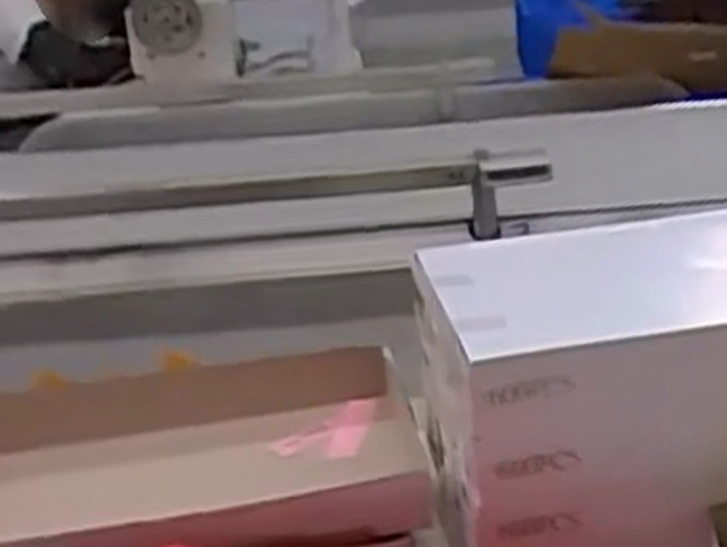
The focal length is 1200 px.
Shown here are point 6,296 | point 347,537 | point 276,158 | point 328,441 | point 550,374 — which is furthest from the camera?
point 276,158

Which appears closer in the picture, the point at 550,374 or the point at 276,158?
the point at 550,374

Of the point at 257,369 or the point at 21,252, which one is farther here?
the point at 21,252

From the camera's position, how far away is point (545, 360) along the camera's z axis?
0.547m

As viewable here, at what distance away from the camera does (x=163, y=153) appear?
1.513 metres

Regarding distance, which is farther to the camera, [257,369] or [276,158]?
[276,158]

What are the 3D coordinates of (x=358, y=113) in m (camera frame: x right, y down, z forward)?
(-0.007, -0.241, 1.822)

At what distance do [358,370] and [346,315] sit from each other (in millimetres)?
417

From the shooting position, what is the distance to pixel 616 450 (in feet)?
1.879

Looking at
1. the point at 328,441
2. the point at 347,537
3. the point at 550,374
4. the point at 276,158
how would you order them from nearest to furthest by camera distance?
the point at 550,374
the point at 347,537
the point at 328,441
the point at 276,158

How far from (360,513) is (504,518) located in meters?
0.080

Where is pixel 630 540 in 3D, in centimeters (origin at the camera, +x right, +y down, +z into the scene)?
(13.5, 13.6, 59.4)

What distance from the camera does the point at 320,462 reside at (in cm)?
71.3

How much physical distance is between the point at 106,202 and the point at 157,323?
128mm

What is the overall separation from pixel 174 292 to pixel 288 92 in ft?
2.073

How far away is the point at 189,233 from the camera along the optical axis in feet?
3.889

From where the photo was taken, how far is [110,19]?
7.852ft

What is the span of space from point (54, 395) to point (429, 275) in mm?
251

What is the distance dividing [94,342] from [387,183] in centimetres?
31.6

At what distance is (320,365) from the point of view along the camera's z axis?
0.757 metres

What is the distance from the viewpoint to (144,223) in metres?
1.179

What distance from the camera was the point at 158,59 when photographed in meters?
1.985

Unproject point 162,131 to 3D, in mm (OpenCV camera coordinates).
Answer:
(-261, -186, 1607)
